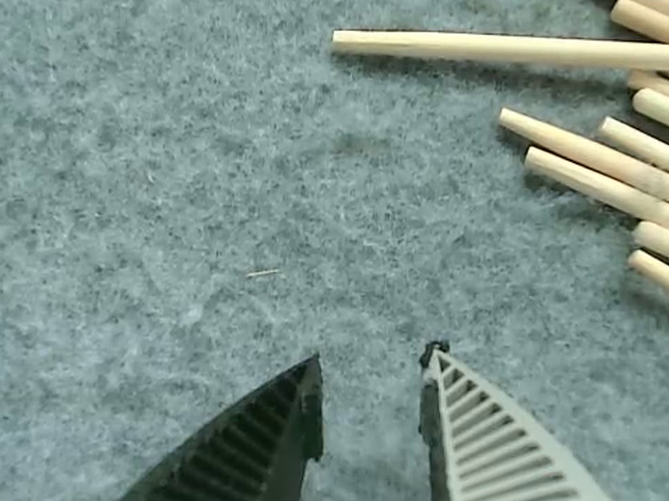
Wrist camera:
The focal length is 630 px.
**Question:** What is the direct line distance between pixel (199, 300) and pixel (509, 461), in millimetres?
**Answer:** 86 millimeters

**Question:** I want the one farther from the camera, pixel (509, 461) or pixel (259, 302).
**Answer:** Pixel (259, 302)

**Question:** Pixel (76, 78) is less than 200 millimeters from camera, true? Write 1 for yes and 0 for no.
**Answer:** 1

